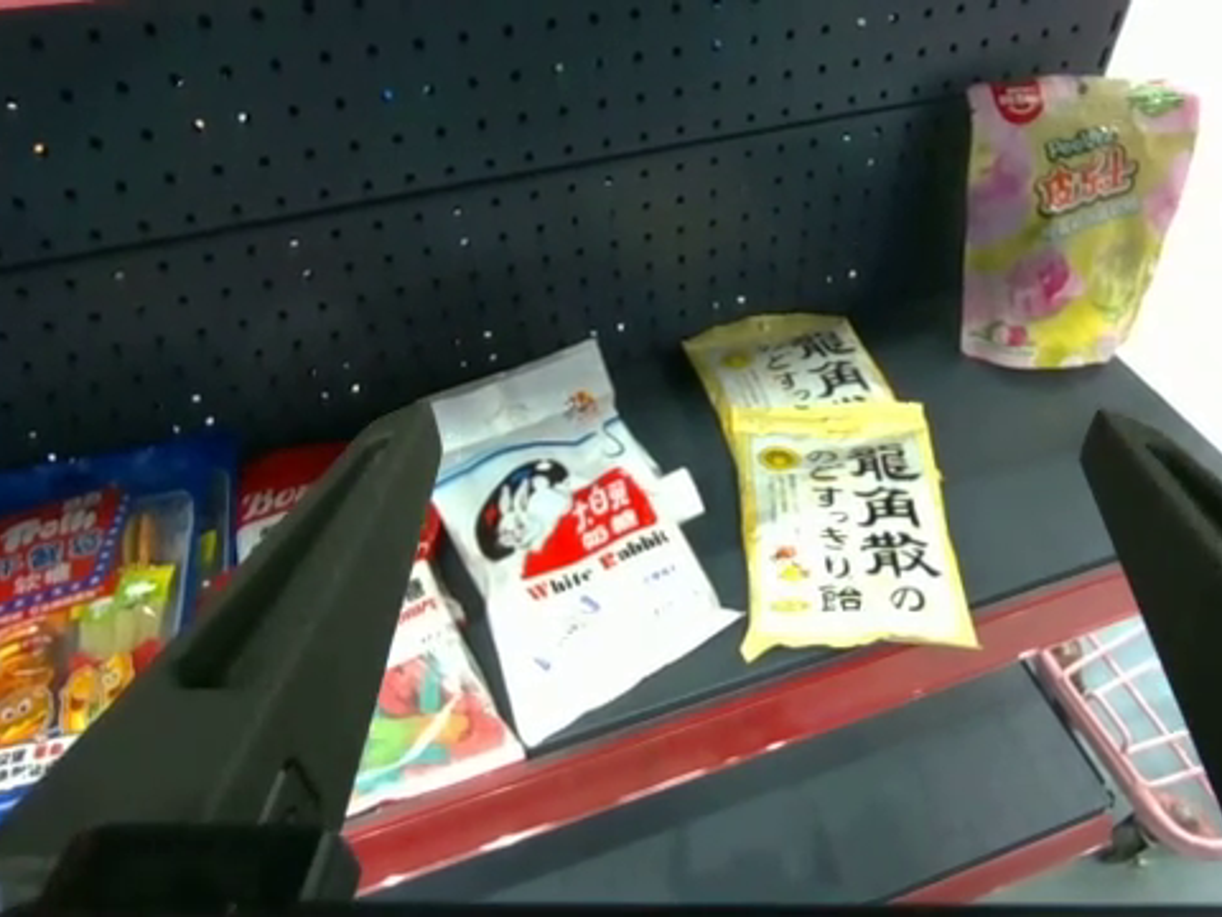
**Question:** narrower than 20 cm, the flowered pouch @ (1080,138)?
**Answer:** yep

